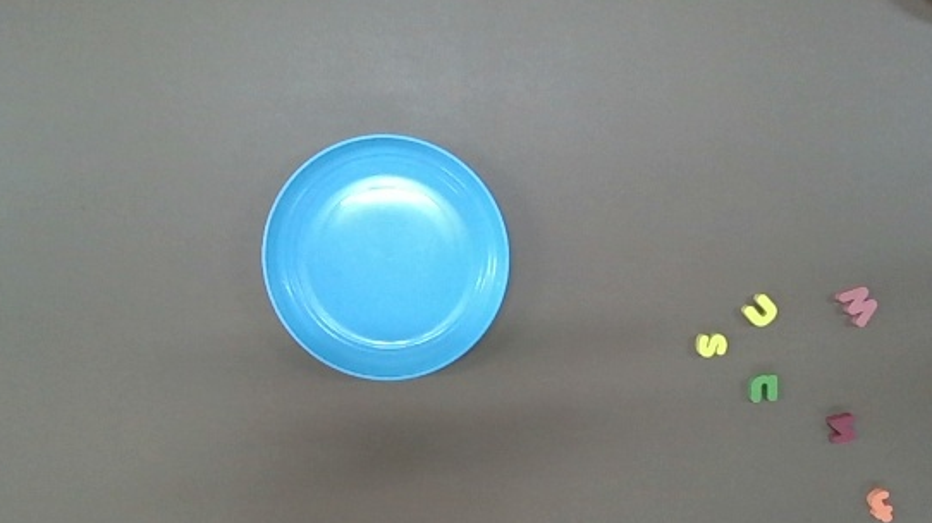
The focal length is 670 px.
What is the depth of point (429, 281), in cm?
55.7
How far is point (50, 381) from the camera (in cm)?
57.6
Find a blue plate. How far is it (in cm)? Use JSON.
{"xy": [384, 233], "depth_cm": 55.1}
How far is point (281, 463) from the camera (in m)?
0.591
